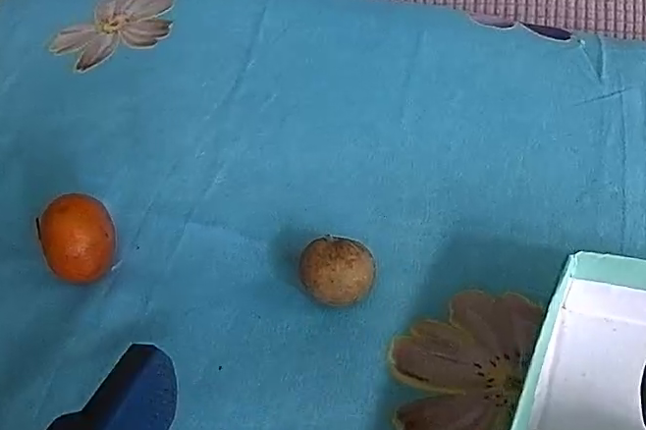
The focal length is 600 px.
Edge to edge, the small brown round fruit spans 2.7 cm.
Relative to the camera, the blue flowered cloth sits at a depth of 26.0 cm.
distance from the blue flowered cloth at (307, 148) to the orange tangerine at (77, 236) is roughly 10.5 cm
